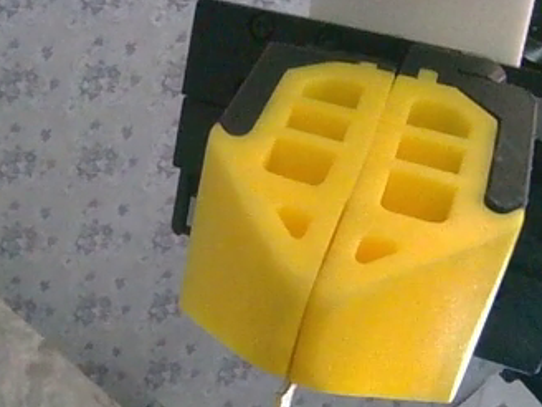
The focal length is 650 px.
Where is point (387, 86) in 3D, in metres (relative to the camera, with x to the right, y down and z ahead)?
(0.021, -0.021, 0.124)

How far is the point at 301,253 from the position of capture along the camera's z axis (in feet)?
0.287

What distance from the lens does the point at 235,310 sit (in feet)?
0.313

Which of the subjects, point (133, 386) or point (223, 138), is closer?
point (223, 138)

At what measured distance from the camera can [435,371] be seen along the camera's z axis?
100 mm

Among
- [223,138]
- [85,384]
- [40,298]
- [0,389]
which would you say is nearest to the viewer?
[223,138]

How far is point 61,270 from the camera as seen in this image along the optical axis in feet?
2.362

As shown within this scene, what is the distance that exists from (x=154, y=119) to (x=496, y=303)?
22.59 inches

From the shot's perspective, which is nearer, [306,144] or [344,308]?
[344,308]

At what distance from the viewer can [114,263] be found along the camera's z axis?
72.5 centimetres

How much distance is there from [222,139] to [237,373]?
0.705 m

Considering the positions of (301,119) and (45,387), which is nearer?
(301,119)

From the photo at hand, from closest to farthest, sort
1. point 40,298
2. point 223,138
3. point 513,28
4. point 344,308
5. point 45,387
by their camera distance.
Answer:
point 344,308 < point 223,138 < point 513,28 < point 45,387 < point 40,298

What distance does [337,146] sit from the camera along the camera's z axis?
10.7cm

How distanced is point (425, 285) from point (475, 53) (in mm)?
83

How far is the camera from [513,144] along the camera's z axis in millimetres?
113

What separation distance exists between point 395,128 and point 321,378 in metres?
0.046

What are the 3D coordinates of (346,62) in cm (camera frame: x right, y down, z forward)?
(1.5, -2.8, 13.2)

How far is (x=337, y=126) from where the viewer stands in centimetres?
11.4

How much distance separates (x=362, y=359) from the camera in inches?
3.55

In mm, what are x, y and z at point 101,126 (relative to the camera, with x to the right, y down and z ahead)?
(-182, -82, 686)

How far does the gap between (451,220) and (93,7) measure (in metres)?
0.629

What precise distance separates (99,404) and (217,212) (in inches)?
24.56
